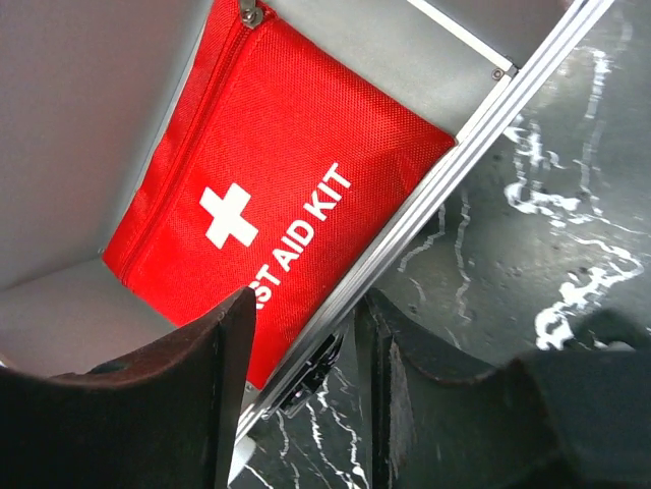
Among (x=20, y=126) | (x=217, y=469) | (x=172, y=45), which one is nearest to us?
(x=217, y=469)

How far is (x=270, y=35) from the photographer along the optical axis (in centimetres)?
18.1

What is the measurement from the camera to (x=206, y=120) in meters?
0.201

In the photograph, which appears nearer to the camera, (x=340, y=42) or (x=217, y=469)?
(x=217, y=469)

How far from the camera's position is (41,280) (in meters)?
0.218

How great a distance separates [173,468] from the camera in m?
0.069

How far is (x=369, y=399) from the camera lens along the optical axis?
11.2 cm

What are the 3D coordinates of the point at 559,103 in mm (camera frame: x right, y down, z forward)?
(104, -65, 177)

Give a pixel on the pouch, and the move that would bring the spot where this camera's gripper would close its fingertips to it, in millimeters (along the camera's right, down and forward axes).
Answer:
[275,203], offset (-17, -39, 47)

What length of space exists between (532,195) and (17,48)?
22.2cm

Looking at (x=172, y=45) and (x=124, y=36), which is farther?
(x=172, y=45)

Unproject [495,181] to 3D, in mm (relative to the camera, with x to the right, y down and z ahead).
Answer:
(83, -32, 195)

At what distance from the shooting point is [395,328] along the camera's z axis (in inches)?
3.85

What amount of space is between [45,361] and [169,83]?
152 mm

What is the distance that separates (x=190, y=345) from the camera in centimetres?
8.7

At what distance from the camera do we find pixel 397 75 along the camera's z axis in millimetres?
177

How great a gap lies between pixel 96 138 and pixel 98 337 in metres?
0.104

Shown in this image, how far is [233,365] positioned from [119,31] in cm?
15.2
